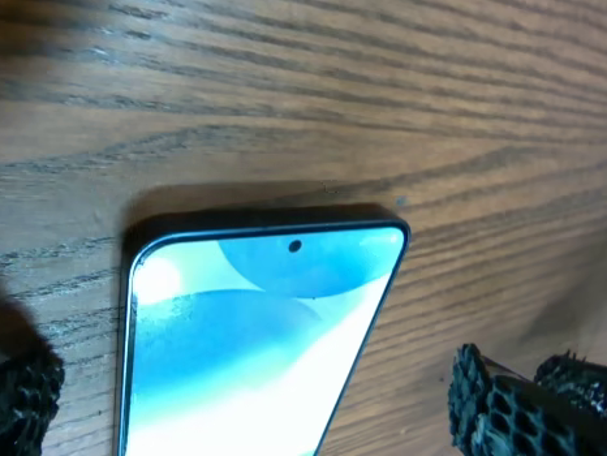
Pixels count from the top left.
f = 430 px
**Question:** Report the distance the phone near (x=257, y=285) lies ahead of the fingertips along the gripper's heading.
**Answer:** Only counting the approach direction, the phone near (x=257, y=285) is forward of the fingertip plane by 1.3 cm.

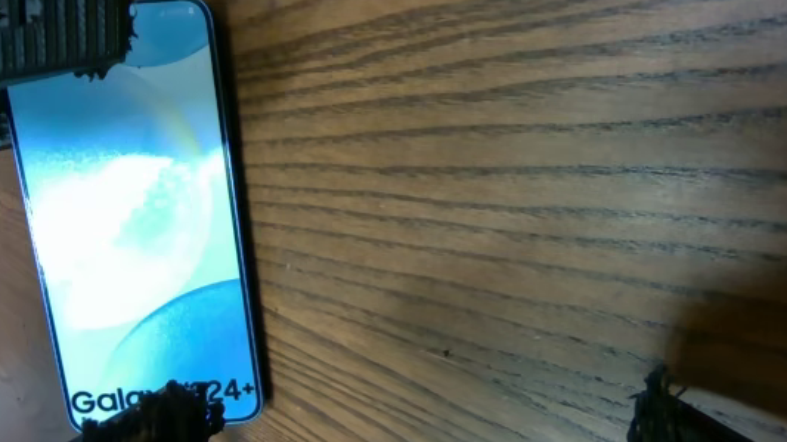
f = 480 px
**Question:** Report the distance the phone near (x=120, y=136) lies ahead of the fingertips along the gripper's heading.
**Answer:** Only counting the approach direction, the phone near (x=120, y=136) is forward of the fingertip plane by 9.4 cm.

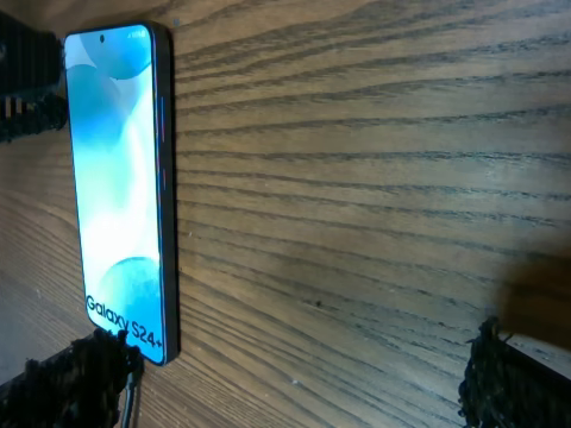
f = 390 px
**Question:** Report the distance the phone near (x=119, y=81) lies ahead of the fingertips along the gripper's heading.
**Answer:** Only counting the approach direction, the phone near (x=119, y=81) is forward of the fingertip plane by 10.3 cm.

